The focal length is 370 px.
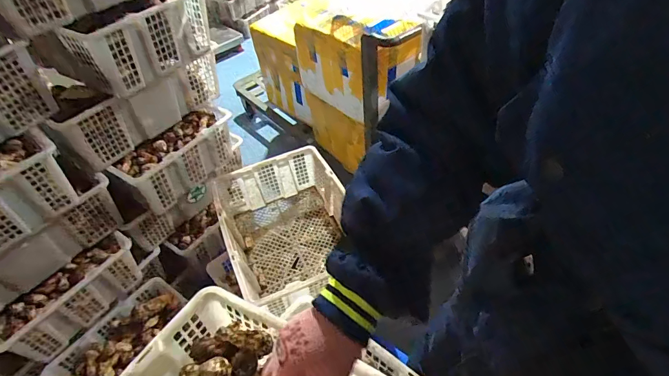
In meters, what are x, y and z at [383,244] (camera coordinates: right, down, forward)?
(0.048, 0.055, 0.362)

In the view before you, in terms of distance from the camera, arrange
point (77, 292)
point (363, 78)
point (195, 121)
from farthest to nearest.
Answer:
point (363, 78), point (195, 121), point (77, 292)

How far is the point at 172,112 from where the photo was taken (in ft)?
3.361

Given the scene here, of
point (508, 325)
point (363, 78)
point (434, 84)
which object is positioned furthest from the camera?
point (363, 78)

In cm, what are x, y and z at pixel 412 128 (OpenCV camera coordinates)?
(7.4, -5.6, 35.8)

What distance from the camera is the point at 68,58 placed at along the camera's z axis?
0.813 m

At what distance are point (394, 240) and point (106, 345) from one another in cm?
99.3

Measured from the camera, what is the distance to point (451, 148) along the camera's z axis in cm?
34.3

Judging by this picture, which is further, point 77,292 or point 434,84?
point 77,292

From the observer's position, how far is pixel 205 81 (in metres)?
1.075

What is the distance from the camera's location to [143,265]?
1.135m

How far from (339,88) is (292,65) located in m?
0.405

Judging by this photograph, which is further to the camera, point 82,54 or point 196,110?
point 196,110

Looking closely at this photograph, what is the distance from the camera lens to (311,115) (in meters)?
1.961

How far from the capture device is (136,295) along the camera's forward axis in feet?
3.469

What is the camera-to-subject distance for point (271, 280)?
107.6 cm

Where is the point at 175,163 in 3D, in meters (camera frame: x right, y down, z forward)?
(-0.420, -0.064, 0.990)

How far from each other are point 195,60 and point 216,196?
1.228ft

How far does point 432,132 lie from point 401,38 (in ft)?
3.190

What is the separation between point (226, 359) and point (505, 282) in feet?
1.173

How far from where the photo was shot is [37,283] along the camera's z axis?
2.884ft

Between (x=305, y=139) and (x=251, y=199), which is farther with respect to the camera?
(x=305, y=139)

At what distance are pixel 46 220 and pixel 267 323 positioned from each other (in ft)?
2.103
